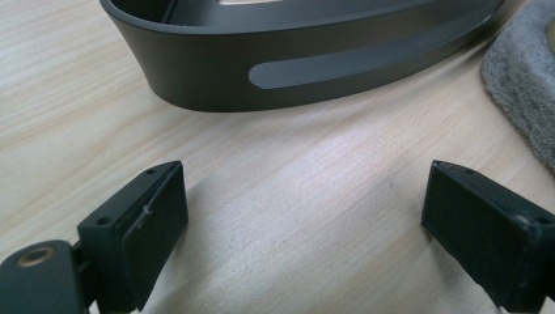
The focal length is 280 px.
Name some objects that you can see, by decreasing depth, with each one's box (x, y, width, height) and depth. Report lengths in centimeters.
- gray felt cloth: [482, 0, 73, 173], 11.1 cm
- black plastic tray: [101, 0, 415, 111], 9.0 cm

